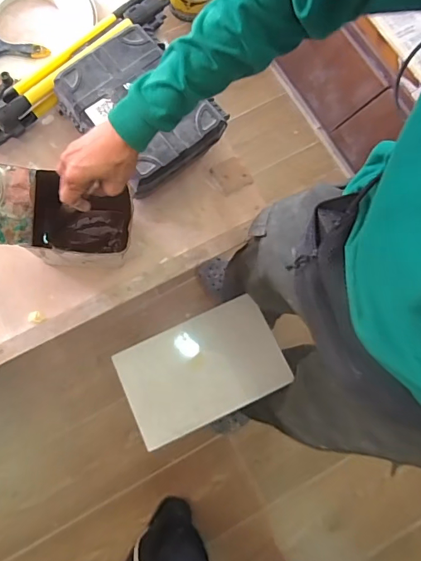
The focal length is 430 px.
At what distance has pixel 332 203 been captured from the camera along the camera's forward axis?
1.827 feet

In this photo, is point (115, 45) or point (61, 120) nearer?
point (115, 45)

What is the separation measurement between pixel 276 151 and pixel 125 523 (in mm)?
1167

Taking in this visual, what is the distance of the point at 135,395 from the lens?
39.12 inches

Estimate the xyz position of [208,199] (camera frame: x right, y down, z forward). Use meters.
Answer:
(-0.009, -0.166, 0.836)

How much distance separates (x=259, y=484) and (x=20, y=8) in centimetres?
137.2

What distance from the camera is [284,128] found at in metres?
1.46

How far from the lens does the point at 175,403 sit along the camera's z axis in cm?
101.7

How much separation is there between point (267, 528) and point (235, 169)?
997 mm

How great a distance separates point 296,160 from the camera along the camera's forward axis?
1459 millimetres

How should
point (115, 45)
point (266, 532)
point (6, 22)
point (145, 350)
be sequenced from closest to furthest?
1. point (115, 45)
2. point (6, 22)
3. point (145, 350)
4. point (266, 532)

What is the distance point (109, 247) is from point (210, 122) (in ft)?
0.96

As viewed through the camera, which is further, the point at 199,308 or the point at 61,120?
the point at 199,308

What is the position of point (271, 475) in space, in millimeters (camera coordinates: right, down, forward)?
(130, 490, 1406)

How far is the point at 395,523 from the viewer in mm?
1475

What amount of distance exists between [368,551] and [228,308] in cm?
79.0

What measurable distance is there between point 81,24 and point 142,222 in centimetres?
47.0

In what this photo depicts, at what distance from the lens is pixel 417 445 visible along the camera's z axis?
2.091 ft

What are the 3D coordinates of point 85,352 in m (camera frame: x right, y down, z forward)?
(-0.376, 0.193, 1.284)

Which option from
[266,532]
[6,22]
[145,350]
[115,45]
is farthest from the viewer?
[266,532]

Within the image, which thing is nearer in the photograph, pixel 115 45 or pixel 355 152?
pixel 115 45

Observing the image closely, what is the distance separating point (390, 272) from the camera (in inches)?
15.79

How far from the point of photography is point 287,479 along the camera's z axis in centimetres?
141.2
